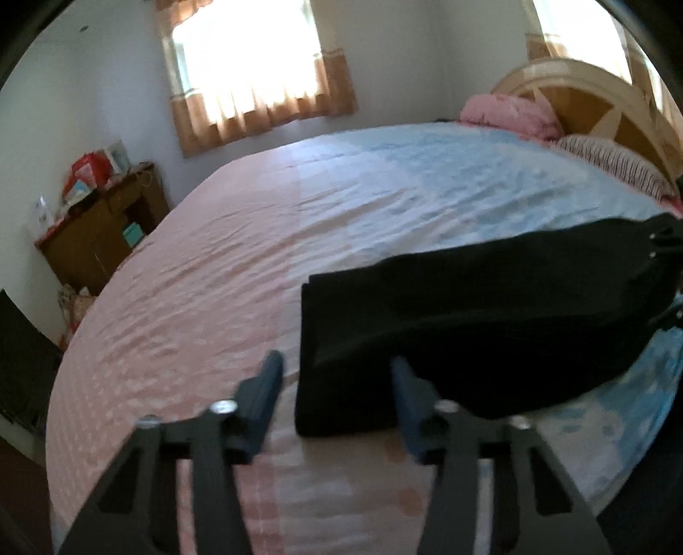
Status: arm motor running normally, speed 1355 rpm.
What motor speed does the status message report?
The reported motor speed is 1355 rpm.
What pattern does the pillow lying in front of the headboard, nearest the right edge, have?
It has thin dark and light stripes.
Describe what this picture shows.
A gripper's dark fingers are in front of a large bed with a pink and blue sheet and a black garment on it, in a bedroom with curtained windows and a wooden desk in the corner.
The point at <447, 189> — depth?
Somewhere near 39.9 centimeters.
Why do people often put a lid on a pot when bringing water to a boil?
The lid keeps heat in, so the water boils sooner.
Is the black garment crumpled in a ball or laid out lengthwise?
It is laid out lengthwise.
